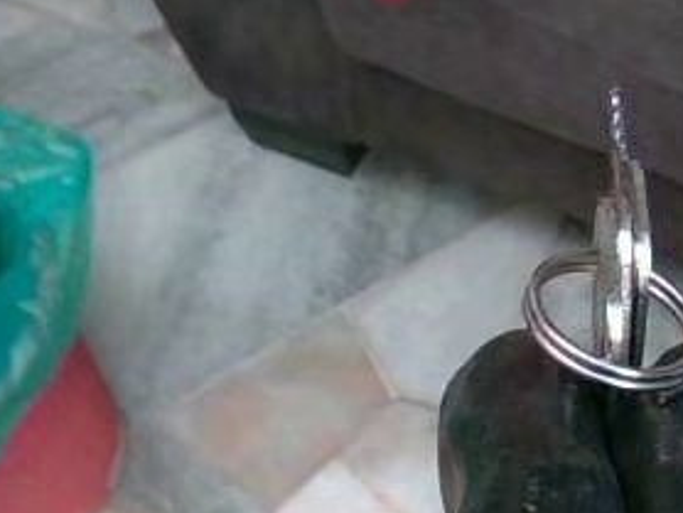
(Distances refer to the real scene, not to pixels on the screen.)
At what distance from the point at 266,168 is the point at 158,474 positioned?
0.350 metres

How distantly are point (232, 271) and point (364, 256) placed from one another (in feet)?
0.435

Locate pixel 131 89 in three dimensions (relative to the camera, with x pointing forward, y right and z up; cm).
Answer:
(118.7, -22.6, 18.0)

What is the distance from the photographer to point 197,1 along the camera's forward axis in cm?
92.9

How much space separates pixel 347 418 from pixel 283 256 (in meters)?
0.194

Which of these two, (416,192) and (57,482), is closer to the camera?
(57,482)

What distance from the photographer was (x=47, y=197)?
754 millimetres

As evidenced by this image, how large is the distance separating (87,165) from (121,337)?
0.939 ft

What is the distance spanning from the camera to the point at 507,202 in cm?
103.6

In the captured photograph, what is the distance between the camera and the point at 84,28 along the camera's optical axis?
1.247 metres

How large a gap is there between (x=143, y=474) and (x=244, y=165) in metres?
0.351

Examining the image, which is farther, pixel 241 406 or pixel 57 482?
pixel 241 406

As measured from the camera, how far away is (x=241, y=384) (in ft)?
3.171

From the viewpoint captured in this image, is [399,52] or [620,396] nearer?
[620,396]

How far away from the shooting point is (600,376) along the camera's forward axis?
0.083 metres

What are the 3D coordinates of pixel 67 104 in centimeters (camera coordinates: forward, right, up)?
(118.6, -29.3, 16.2)

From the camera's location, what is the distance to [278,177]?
3.586 feet

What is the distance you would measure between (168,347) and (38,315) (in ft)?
0.986

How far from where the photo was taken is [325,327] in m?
0.987

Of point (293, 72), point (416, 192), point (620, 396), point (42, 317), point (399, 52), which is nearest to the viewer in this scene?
point (620, 396)

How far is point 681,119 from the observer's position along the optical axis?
27.37 inches

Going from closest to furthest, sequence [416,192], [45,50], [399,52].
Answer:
1. [399,52]
2. [416,192]
3. [45,50]

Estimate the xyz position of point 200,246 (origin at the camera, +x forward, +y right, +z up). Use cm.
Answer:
(105.9, -14.0, 0.6)
